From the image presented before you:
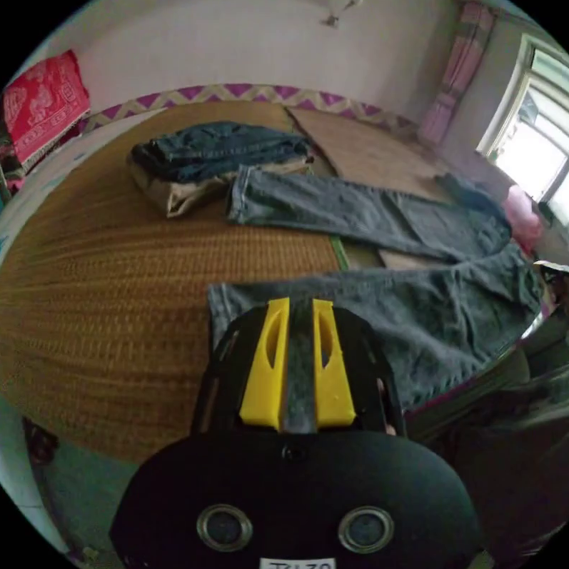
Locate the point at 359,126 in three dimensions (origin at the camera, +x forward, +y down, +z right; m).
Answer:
(1.322, -1.349, 0.592)

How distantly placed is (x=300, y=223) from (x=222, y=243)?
0.145 m

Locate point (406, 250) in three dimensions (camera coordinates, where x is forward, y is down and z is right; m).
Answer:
(0.364, -0.073, 0.249)

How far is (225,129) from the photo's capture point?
481 millimetres

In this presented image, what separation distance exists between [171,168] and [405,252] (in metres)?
0.494

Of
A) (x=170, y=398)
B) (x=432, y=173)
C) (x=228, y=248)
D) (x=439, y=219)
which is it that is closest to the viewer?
(x=170, y=398)

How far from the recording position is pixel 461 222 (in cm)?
50.4

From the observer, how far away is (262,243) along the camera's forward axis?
0.323 m

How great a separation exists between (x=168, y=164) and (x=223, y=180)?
0.115 meters

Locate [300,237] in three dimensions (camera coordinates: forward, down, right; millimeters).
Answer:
(344, -82, 26)

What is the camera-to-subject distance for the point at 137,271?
26.4 centimetres

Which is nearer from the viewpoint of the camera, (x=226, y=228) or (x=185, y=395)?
(x=185, y=395)

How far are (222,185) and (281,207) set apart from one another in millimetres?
131

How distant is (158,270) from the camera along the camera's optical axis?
27.0cm

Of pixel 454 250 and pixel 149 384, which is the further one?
pixel 454 250

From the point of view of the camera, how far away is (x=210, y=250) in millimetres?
302

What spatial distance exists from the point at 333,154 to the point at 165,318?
30.10 inches

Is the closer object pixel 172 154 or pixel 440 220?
pixel 172 154

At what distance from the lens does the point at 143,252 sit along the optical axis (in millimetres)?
286

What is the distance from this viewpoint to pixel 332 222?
0.373 meters

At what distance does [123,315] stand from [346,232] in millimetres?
387

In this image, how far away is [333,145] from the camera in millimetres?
744

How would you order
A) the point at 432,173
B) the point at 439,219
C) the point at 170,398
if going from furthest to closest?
the point at 432,173 > the point at 439,219 > the point at 170,398
